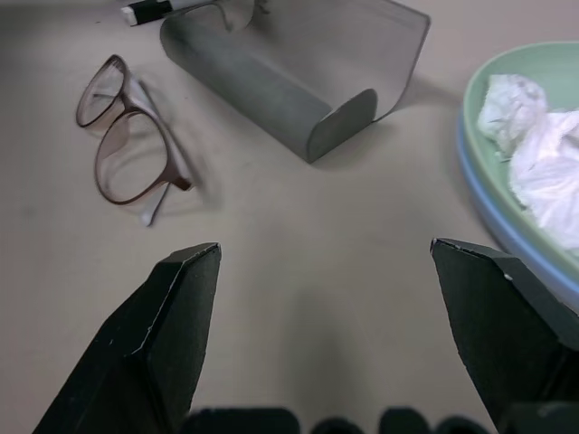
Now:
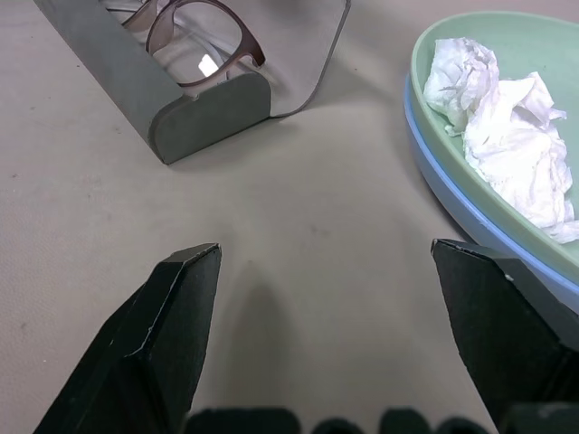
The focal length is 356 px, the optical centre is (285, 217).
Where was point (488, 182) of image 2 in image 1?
[528, 204]
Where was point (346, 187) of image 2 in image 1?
[402, 203]
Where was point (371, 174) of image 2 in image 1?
[424, 192]
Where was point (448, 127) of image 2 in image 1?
[498, 153]
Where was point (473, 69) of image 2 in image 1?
[522, 104]
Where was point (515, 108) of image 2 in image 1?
[565, 137]
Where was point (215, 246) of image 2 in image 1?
on the gripper
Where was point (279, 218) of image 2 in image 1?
[343, 227]
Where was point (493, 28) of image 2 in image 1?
[551, 57]
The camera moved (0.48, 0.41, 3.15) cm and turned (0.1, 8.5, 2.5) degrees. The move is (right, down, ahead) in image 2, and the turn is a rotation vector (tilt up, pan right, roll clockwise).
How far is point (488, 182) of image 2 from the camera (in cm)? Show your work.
In image 1: (528, 204)
Lens distortion: small
With the camera's turn undone = (528, 204) rotated by (-0.1, -8.5, -2.5) degrees = (457, 197)
Shift in x = 457 - 488 = -31 px
Pixels from centre = 457 - 285 = 172 px
Depth = (focal length * move right - pixels from centre * move ahead) / shift = (356 * 0.48 - 172 * 3.15) / (-31) = (170.88 - 541.8) / (-31) = -370.92 / (-31) = 12.0 cm
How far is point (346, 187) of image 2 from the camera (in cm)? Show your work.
In image 1: (402, 203)
Lens distortion: small
With the camera's turn undone = (402, 203) rotated by (-0.1, -8.5, -2.5) degrees = (345, 200)
Shift in y = 200 - 187 = 13 px
Pixels from centre = 200 - 217 = -17 px
Depth = (focal length * move down - pixels from centre * move ahead) / shift = (356 * 0.41 - (-17) * 3.15) / 13 = (145.96 - (-53.55)) / 13 = 199.51 / 13 = 15.3 cm
